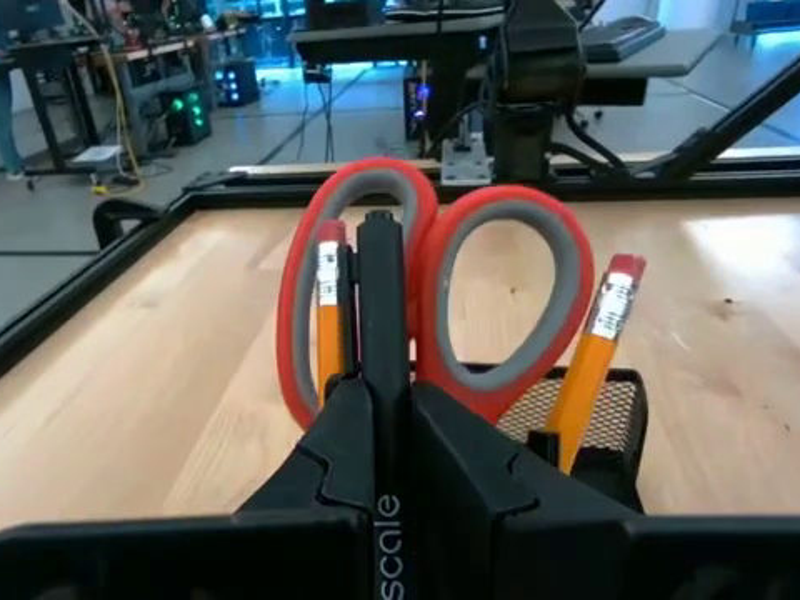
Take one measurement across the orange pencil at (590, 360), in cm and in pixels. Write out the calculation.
Actual size ≈ 4.4 cm
Opposite edges: (560, 443), (630, 256)
Apparent size = sqrt((630 - 560)^2 + (443 - 256)^2) = 200 px
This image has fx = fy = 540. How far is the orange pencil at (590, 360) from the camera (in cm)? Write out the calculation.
Depth = focal length * actual size / apparent size = 540 * 4.4 / 200 = 11.9 cm
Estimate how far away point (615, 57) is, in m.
0.894
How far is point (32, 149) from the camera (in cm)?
434.3
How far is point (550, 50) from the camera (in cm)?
48.2
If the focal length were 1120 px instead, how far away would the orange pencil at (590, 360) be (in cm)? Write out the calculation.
Depth = focal length * actual size / apparent size = 1120 * 4.4 / 200 = 24.6 cm
